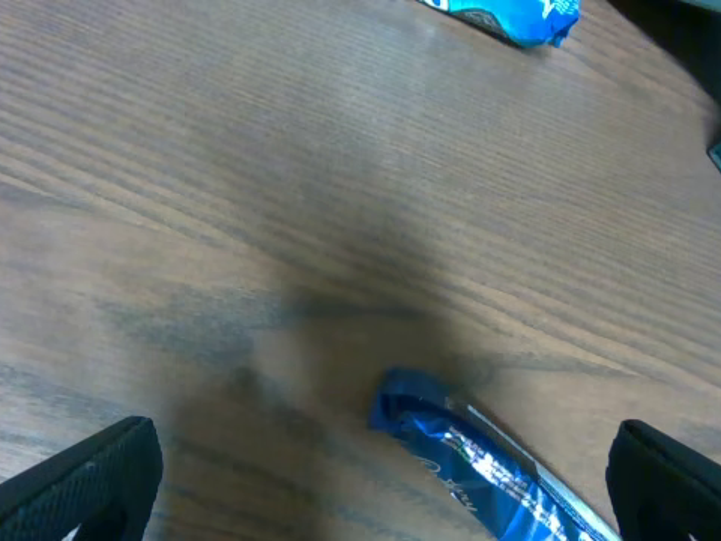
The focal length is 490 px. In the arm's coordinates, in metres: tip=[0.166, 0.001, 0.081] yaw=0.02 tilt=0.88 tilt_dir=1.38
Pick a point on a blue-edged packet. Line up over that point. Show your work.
Blue-edged packet: at (499, 481)
Going straight down, the gripper lands at: (314, 458)
Gap right in the image ≈ 0.063 m
Gap up in the image ≈ -0.007 m
Image right, in the arm's axes = (cos(yaw), sin(yaw)) = (cos(0.02), sin(0.02)) = (1.000, 0.020)
Image up, in the arm's axes = (-sin(yaw), cos(yaw)) = (-0.020, 1.000)
Move = gap right * image right + gap up * image up = 0.063 * (1.000, 0.020) + (-0.007) * (-0.020, 1.000) = (0.063, -0.006) m
Target = tip + move = (0.166, 0.001) + (0.063, -0.006) = (0.229, -0.005) m
Length of the move = sqrt(0.063^2 + (-0.006)^2) = 0.063 m
Lined up already (within 0.02 m)? 0.063 >= 0.02, so no
